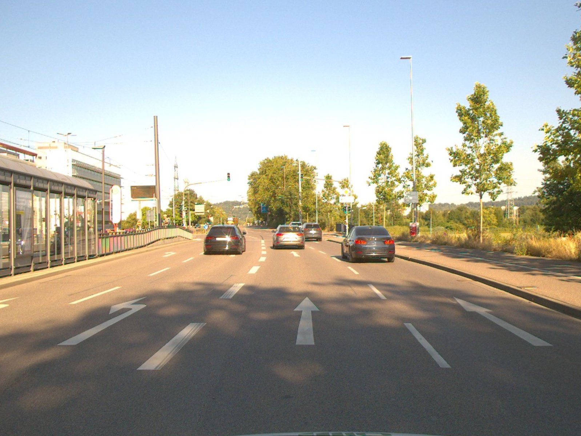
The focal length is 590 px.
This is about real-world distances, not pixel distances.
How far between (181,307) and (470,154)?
950 inches

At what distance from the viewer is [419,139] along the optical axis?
146 ft

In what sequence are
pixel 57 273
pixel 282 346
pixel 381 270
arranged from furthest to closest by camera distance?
pixel 381 270, pixel 57 273, pixel 282 346

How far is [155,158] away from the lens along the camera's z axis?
42.3 metres

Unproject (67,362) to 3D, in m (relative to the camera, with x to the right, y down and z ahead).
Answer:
(-2.52, 1.56, 6.75)

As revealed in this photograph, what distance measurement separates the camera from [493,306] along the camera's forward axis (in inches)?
428

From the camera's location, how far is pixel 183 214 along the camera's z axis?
61.4m

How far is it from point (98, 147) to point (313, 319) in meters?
19.4

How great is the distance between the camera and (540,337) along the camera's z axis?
784 cm

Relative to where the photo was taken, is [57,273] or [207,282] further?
[57,273]

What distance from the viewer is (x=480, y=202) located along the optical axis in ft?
101

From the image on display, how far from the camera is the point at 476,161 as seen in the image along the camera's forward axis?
30809 millimetres

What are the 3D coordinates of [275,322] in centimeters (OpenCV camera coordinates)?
(-23, 157, 930)

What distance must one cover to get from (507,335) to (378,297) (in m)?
4.32

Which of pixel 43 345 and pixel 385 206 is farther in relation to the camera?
pixel 385 206

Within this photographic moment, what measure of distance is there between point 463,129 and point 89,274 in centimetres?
2045

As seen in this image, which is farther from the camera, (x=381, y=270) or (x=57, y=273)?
(x=381, y=270)

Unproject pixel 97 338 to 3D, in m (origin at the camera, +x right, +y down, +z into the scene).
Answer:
(-2.64, 1.56, 8.14)

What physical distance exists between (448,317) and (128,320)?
5.26 meters

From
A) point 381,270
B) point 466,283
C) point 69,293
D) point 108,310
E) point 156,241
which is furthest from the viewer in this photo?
point 156,241

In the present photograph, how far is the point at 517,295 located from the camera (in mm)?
12217

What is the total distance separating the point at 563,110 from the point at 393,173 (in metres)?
36.4

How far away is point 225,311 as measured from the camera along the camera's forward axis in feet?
34.2
